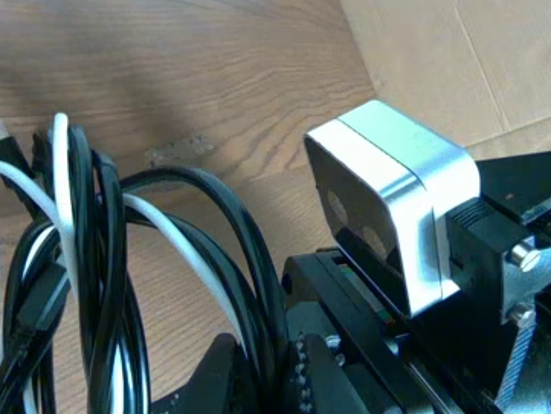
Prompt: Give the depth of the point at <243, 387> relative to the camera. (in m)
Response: 0.08 m.

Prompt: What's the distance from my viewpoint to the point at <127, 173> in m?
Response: That's 0.38 m.

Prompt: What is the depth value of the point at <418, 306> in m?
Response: Approximately 0.12 m.

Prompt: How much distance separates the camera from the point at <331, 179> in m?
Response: 0.12 m or so.

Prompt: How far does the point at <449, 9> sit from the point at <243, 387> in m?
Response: About 0.79 m.

